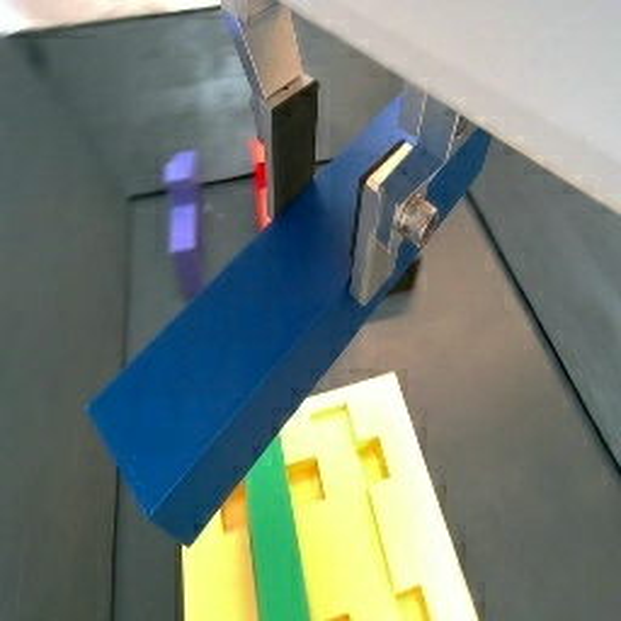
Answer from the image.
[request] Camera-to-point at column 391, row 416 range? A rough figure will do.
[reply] The point at column 391, row 416 sits about 39 centimetres away.
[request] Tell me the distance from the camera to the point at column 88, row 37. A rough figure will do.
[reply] The point at column 88, row 37 sits about 56 centimetres away.
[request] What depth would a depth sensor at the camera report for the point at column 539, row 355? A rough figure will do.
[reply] Roughly 48 centimetres from the viewpoint.
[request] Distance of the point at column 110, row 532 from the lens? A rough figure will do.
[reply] Maybe 37 centimetres.
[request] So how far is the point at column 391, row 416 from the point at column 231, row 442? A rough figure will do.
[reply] Around 28 centimetres, point to point.
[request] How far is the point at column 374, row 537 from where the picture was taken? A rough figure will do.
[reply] Approximately 34 centimetres.
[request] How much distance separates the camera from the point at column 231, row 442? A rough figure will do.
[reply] Approximately 13 centimetres.
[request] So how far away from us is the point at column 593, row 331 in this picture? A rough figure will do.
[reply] I'd say 48 centimetres.
